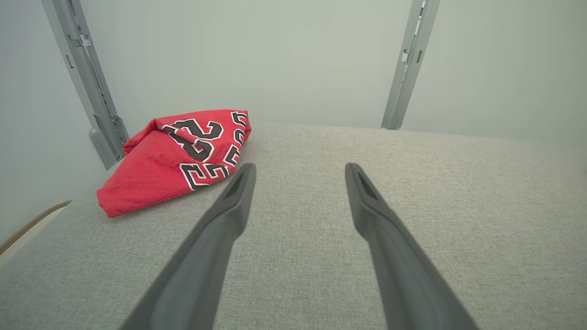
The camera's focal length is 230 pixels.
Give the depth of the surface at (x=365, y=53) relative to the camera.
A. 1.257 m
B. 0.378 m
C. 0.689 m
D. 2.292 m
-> C
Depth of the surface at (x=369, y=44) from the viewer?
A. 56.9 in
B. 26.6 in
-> B
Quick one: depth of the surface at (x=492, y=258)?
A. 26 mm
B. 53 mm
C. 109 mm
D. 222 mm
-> D
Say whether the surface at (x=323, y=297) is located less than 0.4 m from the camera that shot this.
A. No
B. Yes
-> B
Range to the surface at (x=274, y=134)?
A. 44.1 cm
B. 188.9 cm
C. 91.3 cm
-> A
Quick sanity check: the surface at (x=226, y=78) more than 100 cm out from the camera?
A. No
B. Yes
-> A
